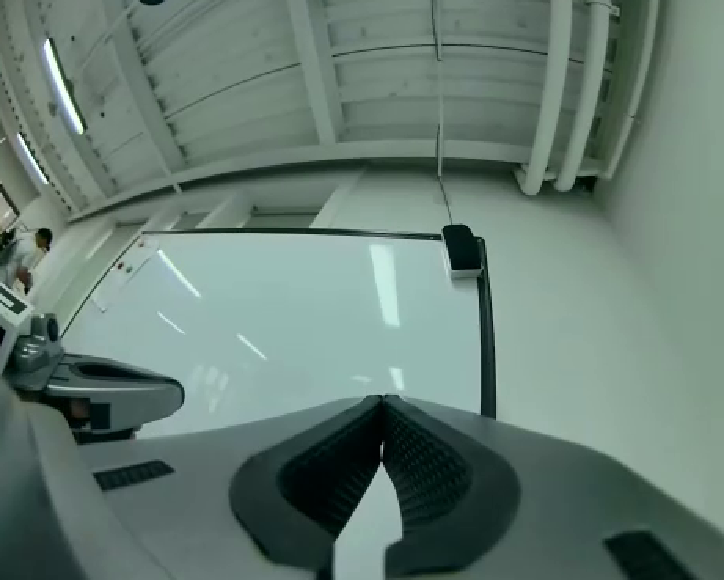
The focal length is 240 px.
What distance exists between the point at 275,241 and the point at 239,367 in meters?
0.304

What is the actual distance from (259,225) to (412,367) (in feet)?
5.306

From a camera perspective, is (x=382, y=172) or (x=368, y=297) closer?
(x=368, y=297)

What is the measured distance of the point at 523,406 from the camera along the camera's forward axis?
50.3 cm

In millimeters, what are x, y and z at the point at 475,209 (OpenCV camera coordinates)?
(550, -390, 1040)

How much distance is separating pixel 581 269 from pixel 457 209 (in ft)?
2.030

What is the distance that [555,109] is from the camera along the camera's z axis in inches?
26.46

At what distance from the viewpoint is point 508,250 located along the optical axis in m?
0.839

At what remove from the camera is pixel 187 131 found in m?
1.647

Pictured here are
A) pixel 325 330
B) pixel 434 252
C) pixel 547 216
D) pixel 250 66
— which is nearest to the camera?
pixel 325 330

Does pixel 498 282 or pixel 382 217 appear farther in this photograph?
pixel 382 217

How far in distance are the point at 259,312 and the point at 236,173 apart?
1.967m

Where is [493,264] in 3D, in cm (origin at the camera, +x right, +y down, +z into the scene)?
(49.4, -9.0, 80.7)

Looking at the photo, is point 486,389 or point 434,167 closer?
point 486,389

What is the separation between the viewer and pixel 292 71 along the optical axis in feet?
3.787

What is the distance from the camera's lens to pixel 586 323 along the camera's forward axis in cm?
58.9

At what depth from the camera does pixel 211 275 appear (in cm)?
51.1

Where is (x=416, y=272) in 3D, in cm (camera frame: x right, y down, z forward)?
(9.8, -3.0, 41.3)

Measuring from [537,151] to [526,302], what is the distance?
78.2cm

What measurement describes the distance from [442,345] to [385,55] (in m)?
1.546

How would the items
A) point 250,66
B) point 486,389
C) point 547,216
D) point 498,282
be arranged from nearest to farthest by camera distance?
point 486,389
point 498,282
point 547,216
point 250,66

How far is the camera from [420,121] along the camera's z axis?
48.79 inches

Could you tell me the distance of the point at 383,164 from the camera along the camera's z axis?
1.510 m
